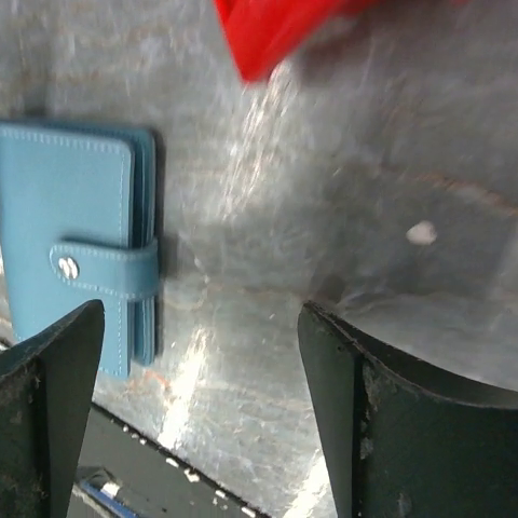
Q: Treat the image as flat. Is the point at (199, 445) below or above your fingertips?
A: below
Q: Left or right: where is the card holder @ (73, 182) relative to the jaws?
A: left
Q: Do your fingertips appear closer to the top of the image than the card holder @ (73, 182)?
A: no
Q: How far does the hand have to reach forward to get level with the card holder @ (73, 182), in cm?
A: 4.4
